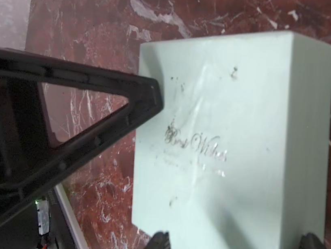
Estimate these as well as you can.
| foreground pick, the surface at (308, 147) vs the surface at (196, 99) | The surface at (308, 147). |
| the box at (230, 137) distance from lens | 10.0 centimeters. |
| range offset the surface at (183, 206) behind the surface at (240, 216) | 2.7 centimeters. |
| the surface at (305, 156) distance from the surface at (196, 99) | 4.8 centimeters. |
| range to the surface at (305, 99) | 8.6 centimeters. |
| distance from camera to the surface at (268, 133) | 8.6 centimeters. |
